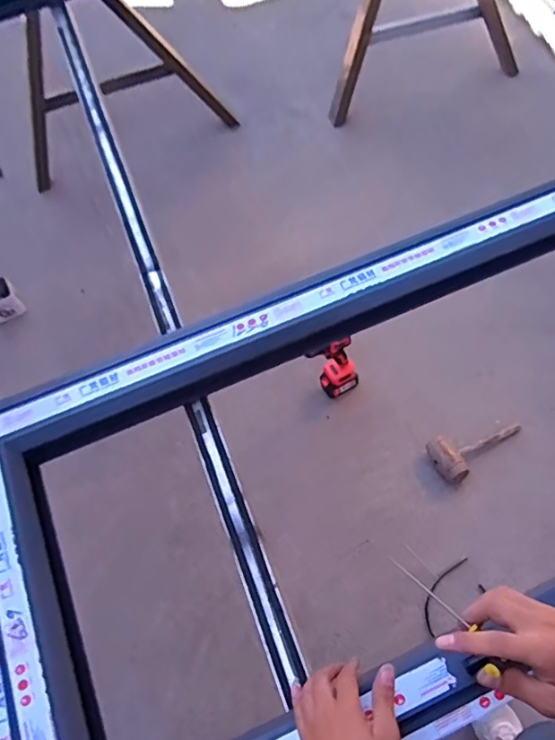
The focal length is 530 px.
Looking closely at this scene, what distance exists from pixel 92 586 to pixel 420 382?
1320mm

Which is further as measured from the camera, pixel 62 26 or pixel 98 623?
pixel 62 26

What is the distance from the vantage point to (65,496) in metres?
1.619

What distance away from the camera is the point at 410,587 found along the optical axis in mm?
1471

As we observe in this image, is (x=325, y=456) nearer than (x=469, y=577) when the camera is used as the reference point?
No

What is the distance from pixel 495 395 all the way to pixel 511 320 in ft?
0.903

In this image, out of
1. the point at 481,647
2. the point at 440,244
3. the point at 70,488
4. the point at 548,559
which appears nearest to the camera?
the point at 481,647

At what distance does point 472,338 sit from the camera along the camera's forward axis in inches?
78.84

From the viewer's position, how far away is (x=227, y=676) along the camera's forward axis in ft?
4.854

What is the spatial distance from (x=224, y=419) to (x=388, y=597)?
748 mm

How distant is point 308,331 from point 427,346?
1215mm

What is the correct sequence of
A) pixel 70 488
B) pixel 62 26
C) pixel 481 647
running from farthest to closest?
pixel 62 26, pixel 70 488, pixel 481 647

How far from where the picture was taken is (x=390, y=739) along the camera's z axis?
43.2 centimetres

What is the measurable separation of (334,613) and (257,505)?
410 millimetres

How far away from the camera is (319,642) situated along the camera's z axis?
1.412 meters

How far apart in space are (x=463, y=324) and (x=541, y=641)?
1.775 meters

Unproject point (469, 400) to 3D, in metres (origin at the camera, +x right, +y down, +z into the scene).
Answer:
(0.728, 0.114, 1.967)

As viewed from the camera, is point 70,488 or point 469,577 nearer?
point 469,577

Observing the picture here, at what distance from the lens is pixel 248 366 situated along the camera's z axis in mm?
980

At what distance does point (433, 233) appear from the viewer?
3.255 ft

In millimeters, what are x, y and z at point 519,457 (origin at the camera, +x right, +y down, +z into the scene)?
(805, 281, 1661)

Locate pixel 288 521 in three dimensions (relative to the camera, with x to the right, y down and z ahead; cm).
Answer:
(3.2, 47.3, 162.5)

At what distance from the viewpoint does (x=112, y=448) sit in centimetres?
173.5
